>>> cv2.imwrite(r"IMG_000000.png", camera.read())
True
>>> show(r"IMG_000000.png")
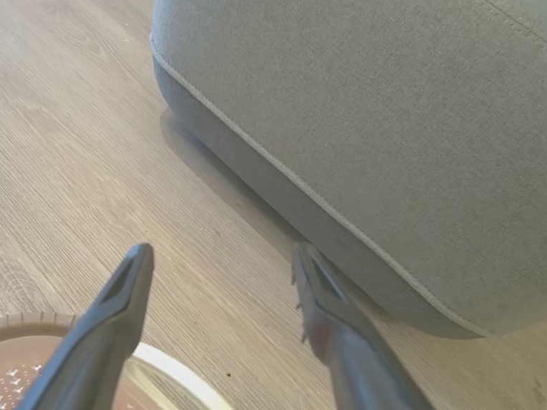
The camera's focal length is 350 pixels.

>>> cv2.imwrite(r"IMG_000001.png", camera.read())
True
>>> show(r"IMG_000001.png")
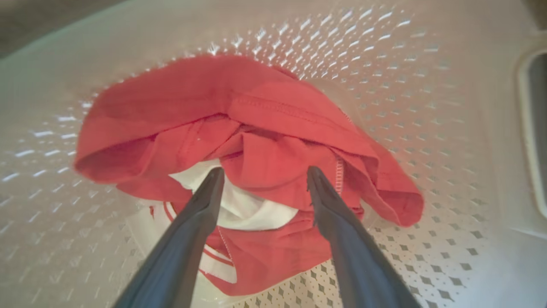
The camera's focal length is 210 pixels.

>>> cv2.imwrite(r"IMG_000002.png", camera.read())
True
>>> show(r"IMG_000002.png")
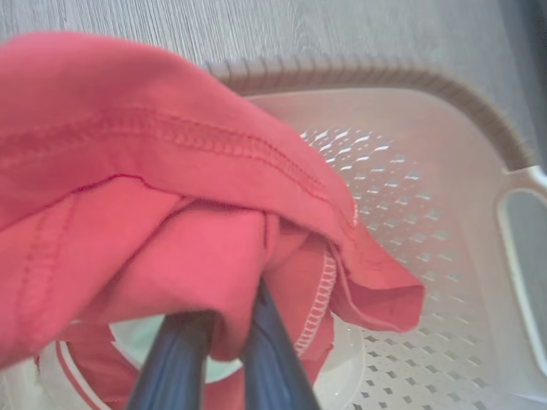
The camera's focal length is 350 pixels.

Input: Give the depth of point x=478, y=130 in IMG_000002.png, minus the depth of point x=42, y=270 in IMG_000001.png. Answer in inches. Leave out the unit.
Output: 2
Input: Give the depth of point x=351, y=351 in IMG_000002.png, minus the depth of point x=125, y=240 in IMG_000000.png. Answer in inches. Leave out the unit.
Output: -5
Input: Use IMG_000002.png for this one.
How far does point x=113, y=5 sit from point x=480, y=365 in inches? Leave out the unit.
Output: 13
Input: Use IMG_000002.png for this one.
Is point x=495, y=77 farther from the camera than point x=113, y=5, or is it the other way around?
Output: point x=495, y=77
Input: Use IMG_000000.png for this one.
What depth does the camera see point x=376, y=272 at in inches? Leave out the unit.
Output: 16
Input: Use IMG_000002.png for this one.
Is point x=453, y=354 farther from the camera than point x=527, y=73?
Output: No.
